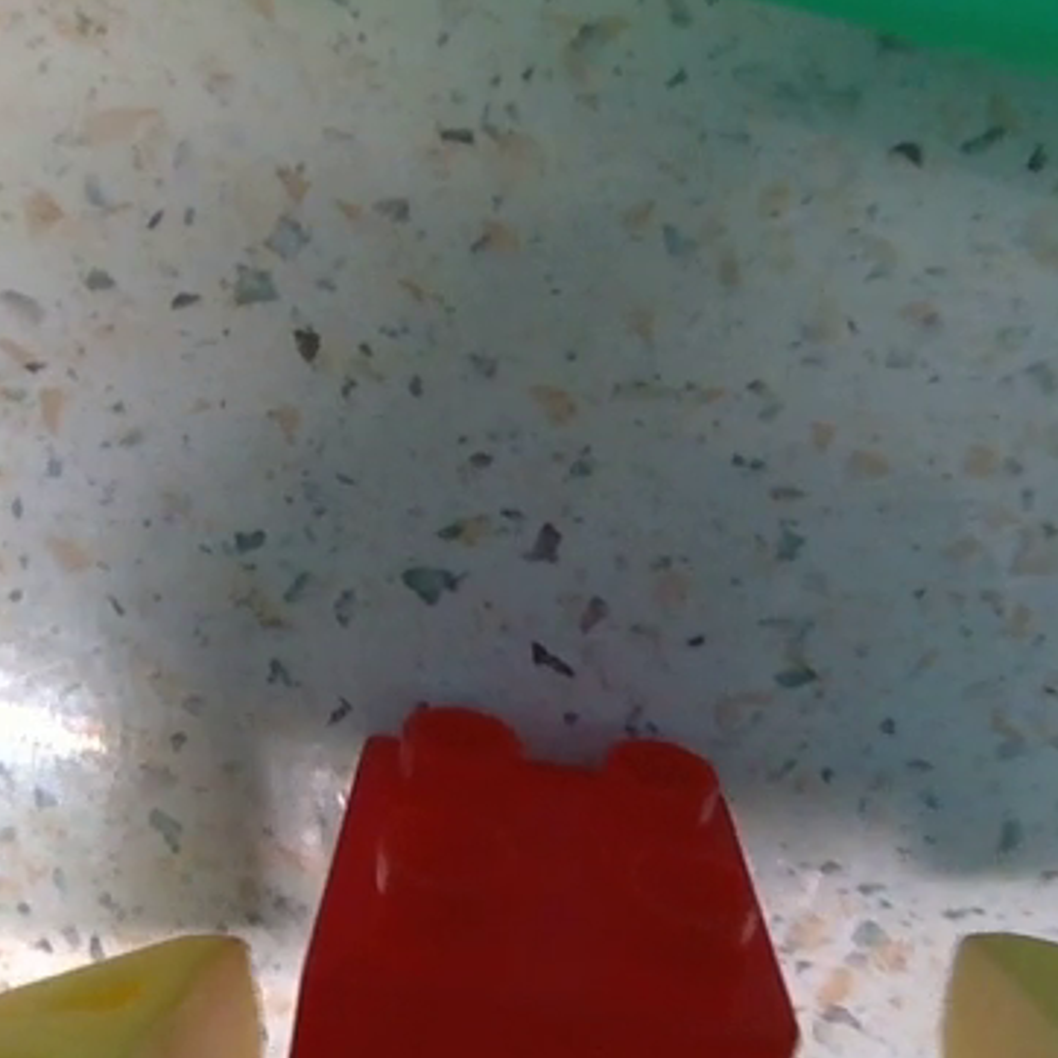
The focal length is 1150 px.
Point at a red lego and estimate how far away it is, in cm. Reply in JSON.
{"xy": [536, 1009], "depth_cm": 6.9}
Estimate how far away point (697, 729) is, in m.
0.099
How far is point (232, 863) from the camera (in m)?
0.101
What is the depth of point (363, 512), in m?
0.091
